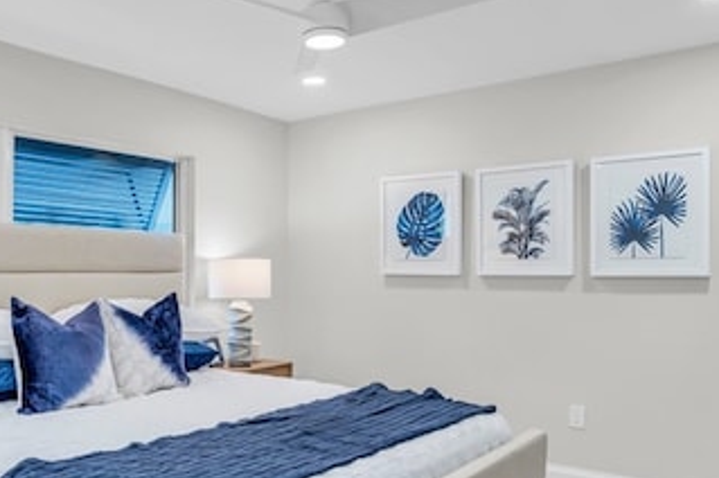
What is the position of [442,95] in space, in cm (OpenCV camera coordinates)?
(50, -91, 475)

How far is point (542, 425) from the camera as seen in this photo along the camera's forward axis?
4.32 metres

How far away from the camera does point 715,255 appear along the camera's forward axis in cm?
394

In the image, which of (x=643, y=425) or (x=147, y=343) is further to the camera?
(x=643, y=425)

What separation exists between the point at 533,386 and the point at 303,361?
5.42 feet

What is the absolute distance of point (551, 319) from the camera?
4.33 metres

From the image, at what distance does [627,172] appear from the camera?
4152mm

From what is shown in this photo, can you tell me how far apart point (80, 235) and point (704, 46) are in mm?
3353

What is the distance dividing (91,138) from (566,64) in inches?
106

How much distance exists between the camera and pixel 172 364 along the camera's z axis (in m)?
3.13

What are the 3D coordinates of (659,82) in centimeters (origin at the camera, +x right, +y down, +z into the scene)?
(153, -81, 411)

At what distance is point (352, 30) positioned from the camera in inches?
99.8

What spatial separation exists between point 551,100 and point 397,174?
1032mm

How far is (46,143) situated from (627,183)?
3.20 meters

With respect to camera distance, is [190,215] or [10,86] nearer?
[10,86]

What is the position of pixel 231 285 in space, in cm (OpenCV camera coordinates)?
(-82, 29, 433)

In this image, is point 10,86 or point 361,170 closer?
point 10,86

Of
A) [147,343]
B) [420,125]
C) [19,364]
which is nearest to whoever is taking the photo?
[19,364]

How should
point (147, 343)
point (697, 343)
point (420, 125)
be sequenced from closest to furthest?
point (147, 343) < point (697, 343) < point (420, 125)

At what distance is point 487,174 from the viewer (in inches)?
179

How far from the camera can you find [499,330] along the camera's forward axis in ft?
14.7

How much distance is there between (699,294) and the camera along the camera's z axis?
13.0 ft

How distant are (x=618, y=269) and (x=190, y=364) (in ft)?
7.83
